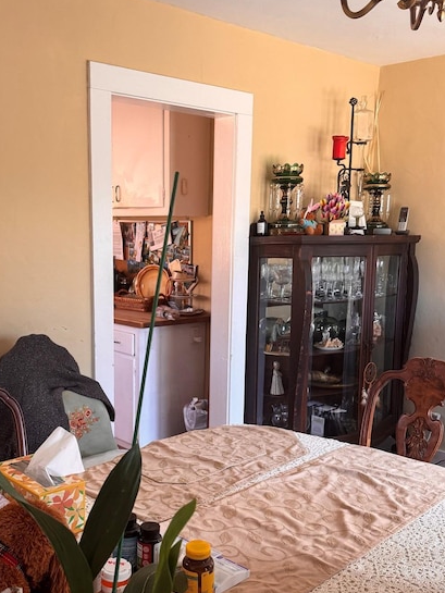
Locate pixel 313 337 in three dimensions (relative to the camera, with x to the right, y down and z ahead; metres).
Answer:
(0.48, 0.22, 3.27)

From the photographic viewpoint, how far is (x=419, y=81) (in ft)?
12.2

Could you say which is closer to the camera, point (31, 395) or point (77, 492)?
point (77, 492)

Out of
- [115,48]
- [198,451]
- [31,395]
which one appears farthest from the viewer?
[115,48]

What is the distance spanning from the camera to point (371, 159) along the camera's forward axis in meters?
3.94

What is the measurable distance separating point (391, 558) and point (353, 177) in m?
2.98

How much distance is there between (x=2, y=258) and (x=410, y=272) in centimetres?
241

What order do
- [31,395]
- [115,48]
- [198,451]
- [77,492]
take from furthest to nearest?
[115,48]
[31,395]
[198,451]
[77,492]

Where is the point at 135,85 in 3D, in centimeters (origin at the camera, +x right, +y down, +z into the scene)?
(-37, -87, 264)

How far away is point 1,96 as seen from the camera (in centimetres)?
227

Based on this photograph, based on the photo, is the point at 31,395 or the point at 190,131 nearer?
the point at 31,395

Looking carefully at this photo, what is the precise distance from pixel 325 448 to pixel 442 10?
1.19m

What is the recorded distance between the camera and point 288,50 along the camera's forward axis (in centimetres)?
334

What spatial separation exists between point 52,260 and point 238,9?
1359 millimetres

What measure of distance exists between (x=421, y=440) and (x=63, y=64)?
1880mm

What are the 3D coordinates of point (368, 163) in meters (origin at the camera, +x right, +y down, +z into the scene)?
(0.88, -0.80, 3.93)

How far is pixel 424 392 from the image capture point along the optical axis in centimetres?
194

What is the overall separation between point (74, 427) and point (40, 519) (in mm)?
1799

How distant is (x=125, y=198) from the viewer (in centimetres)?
377

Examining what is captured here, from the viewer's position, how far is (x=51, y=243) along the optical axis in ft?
8.02

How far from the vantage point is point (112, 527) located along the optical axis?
0.59m

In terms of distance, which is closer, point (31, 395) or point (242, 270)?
point (31, 395)

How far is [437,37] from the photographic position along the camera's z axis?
328 centimetres
